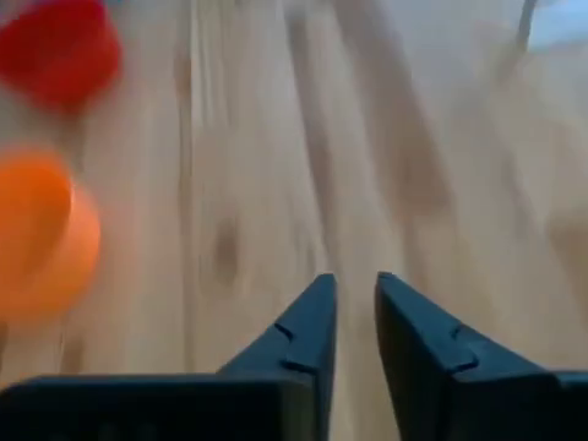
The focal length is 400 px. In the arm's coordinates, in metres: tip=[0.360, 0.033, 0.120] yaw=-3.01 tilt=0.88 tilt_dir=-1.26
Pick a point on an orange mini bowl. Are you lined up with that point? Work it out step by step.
Orange mini bowl: pixel (10, 222)
Going straight down, the gripper lands at: (389, 363)
Offset right in the picture: about -0.271 m
Offset up in the picture: about 0.104 m
Picture right, in the arm's axes = (cos(yaw), sin(yaw)) = (cos(-3.01), sin(-3.01)) = (-0.991, -0.131)
Picture up, in the arm's axes = (-sin(yaw), cos(yaw)) = (0.131, -0.991)
Move = offset right * picture right + offset up * picture up = -0.271 * (-0.991, -0.131) + 0.104 * (0.131, -0.991) = (0.282, -0.068) m
New position = tip + move = (0.360, 0.033) + (0.282, -0.068) = (0.642, -0.035) m
Length of the move = sqrt(0.282^2 + (-0.068)^2) = 0.290 m
Lined up (within 0.02 m)? 0.290 >= 0.02, so no
